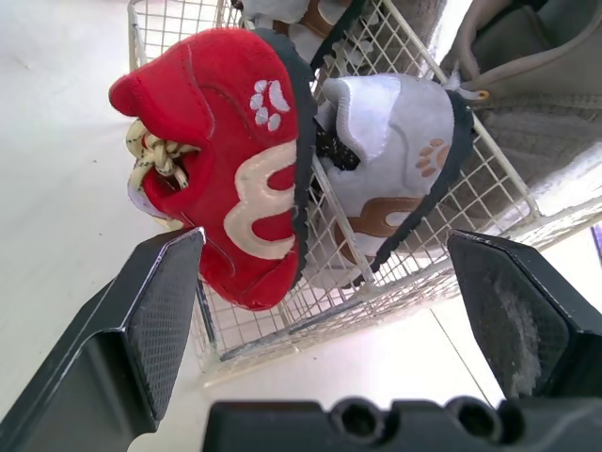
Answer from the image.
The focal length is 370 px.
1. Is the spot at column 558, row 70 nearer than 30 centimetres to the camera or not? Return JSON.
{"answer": true}
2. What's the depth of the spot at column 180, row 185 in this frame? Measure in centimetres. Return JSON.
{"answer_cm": 15.3}
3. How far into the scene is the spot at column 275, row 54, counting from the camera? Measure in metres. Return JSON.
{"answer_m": 0.130}
